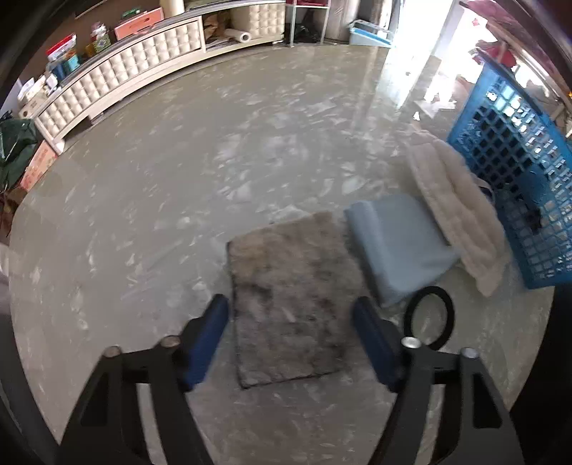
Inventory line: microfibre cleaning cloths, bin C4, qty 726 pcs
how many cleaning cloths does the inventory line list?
It lists 726 pcs.
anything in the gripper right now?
No, it looks empty.
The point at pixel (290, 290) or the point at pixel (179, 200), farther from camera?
The point at pixel (179, 200).
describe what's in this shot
A wrist-camera view of a shiny grey marbled surface with a few cloths, a black ring-shaped band and a blue basket on it, and black gripper fingers at the bottom.
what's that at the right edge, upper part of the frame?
It's a blue plastic basket with holes in its sides.
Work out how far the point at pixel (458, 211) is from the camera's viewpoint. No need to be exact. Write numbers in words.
Six inches.
